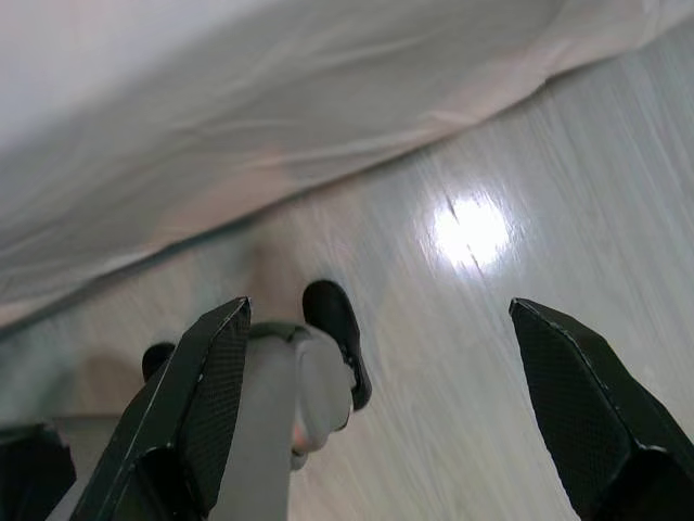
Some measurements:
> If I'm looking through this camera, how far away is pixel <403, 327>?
It's about 24.1 inches away.
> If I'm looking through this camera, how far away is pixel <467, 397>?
It's about 23.7 inches away.
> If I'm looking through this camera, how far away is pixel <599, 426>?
It's about 2.9 inches away.
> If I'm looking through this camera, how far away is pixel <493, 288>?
It's about 23.4 inches away.
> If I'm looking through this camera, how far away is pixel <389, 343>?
It's about 24.3 inches away.
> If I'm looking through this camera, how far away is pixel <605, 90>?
It's about 23.1 inches away.
